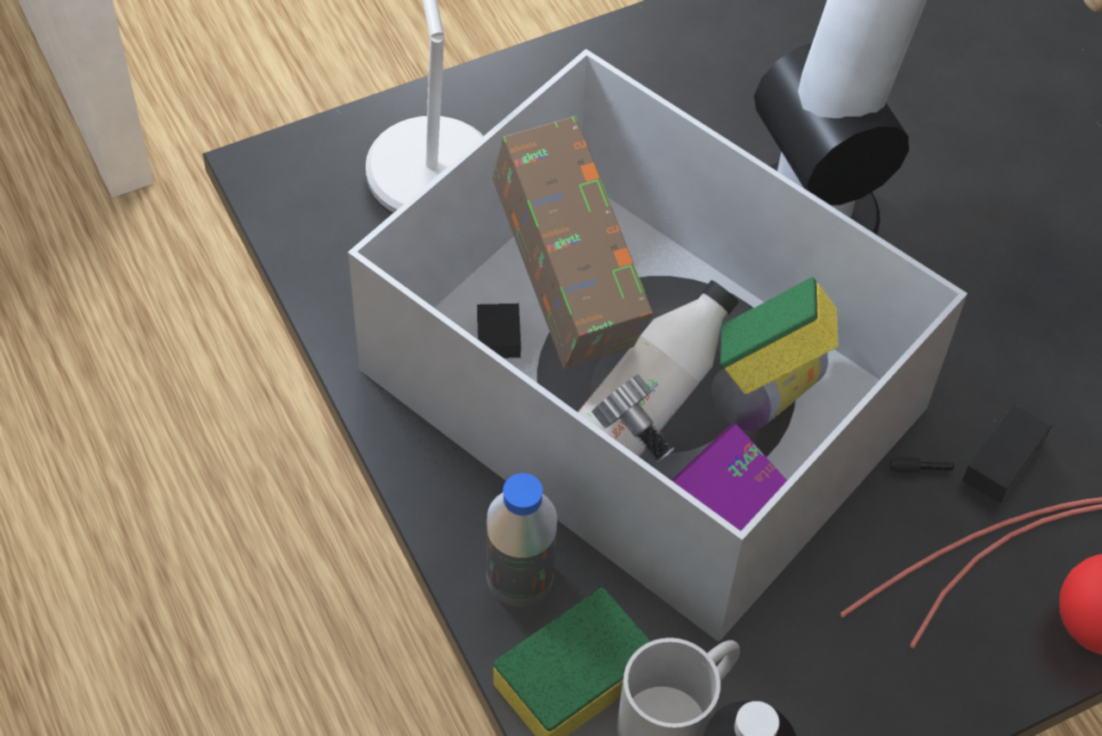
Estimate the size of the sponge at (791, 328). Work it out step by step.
Actual size ~ 10.2 cm
Opposite edges: (722, 366), (834, 306)
Size in the image = sqrt((834 - 722)**2 + (366 - 306)**2) = 127 px
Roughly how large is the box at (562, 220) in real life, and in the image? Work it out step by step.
Actual size ~ 19.0 cm
Opposite edges: (529, 129), (612, 352)
Size in the image = sqrt((612 - 529)**2 + (352 - 129)**2) = 238 px
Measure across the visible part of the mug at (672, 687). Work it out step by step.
Actual size ~ 7.6 cm
Opposite edges: (622, 685), (718, 690)
Size in the image = sqrt((718 - 622)**2 + (690 - 685)**2) = 96 px
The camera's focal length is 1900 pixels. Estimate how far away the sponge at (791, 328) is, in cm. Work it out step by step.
Distance = focal length * actual size / size in the image = 1900 * 10.2 / 127 = 152.6 cm
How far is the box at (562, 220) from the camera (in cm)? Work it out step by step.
Distance = focal length * actual size / size in the image = 1900 * 19.0 / 238 = 151.7 cm
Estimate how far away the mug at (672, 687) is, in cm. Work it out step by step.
Distance = focal length * actual size / size in the image = 1900 * 7.6 / 96 = 150.4 cm
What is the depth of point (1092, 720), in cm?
236.3
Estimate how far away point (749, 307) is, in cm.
169.9
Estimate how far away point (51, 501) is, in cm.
249.5
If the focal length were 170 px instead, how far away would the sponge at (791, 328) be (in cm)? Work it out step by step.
Distance = focal length * actual size / size in the image = 170 * 10.2 / 127 = 13.7 cm
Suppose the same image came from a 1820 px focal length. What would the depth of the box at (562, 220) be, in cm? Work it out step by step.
Distance = focal length * actual size / size in the image = 1820 * 19.0 / 238 = 145.3 cm
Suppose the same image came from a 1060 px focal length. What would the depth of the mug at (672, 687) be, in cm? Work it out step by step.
Distance = focal length * actual size / size in the image = 1060 * 7.6 / 96 = 83.9 cm
